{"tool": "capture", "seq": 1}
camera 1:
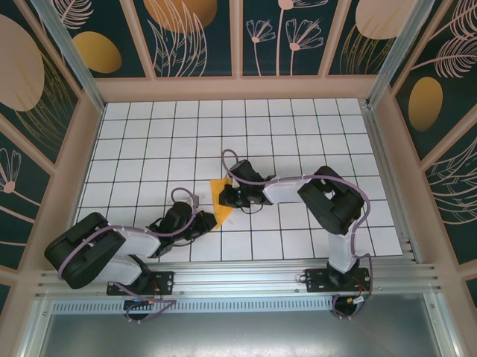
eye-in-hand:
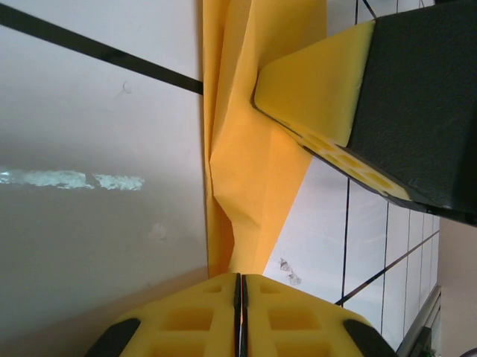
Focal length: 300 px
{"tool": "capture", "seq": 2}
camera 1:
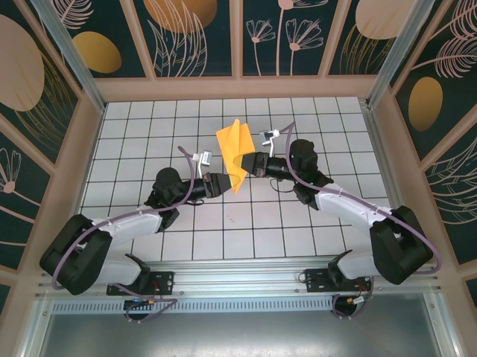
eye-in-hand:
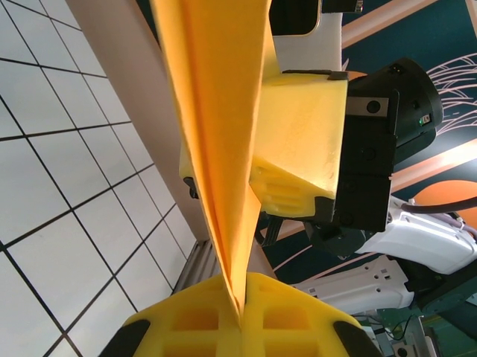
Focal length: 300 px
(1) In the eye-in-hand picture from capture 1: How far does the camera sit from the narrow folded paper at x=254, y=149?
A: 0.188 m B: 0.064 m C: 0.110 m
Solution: C
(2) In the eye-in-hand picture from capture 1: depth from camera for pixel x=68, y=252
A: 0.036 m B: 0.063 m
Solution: B
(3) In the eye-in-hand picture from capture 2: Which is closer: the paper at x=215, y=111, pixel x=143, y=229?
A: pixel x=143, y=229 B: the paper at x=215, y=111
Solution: B
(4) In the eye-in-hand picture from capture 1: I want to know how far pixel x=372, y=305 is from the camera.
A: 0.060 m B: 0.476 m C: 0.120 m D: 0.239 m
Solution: D
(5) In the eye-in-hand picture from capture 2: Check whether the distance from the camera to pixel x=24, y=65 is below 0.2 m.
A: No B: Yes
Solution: A
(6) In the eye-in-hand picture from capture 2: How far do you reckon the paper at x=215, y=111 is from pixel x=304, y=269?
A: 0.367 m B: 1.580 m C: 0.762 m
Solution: C
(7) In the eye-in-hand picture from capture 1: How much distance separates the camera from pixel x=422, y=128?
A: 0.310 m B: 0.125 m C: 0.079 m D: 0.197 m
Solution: C
